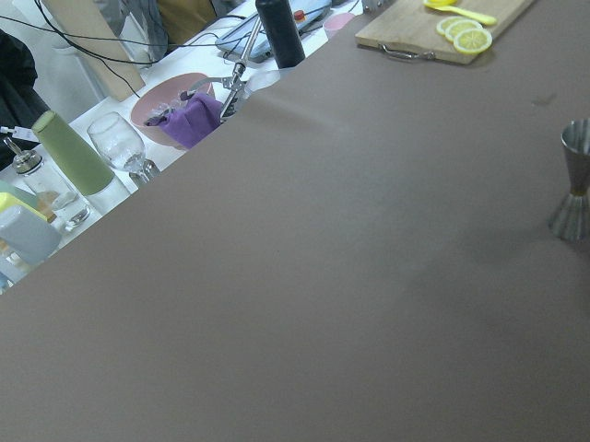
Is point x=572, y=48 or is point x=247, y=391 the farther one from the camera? point x=572, y=48
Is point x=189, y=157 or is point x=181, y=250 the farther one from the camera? point x=189, y=157
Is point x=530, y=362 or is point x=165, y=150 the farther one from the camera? point x=165, y=150
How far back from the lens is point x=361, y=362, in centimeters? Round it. ~42 cm
